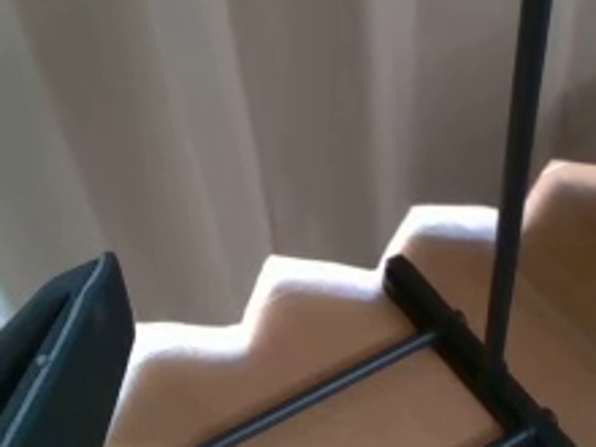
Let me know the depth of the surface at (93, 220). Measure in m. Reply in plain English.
About 0.822m.
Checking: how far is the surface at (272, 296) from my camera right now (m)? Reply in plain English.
I'd say 1.100m.
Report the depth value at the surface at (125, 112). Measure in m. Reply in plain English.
It's about 0.761m away.
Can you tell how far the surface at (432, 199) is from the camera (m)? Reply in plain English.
Looks like 1.118m.
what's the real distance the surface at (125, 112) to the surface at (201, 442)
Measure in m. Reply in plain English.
Looks like 0.374m.
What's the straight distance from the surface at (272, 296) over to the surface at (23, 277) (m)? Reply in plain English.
approx 0.366m
